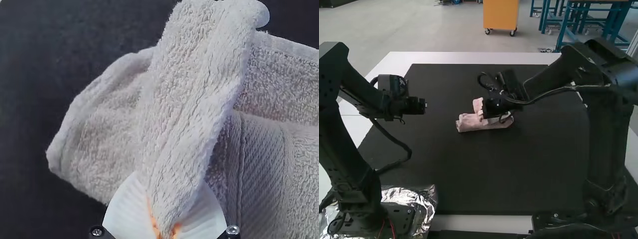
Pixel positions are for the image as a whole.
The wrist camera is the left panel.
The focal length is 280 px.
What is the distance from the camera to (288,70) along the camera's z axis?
0.177 m

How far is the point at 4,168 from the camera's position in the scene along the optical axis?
237 mm

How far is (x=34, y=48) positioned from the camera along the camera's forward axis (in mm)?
276

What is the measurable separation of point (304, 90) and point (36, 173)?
232 mm

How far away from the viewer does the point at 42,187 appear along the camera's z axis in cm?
21.5

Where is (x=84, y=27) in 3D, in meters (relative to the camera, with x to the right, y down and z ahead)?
(-0.082, -0.102, 0.258)

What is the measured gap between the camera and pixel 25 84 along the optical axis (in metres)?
0.260

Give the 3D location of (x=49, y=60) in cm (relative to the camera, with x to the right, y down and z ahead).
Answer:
(-11.9, -6.9, 25.9)

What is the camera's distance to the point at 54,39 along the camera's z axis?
0.268 meters

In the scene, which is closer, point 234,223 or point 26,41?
point 234,223

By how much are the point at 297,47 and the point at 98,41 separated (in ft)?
0.584

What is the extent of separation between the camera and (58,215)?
20.3 centimetres

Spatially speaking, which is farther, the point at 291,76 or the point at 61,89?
the point at 61,89

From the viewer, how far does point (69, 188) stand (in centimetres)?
20.8

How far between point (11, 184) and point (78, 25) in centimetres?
18.0

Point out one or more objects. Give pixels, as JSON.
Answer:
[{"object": "towel", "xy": [194, 100]}]

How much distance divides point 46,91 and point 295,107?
0.724ft
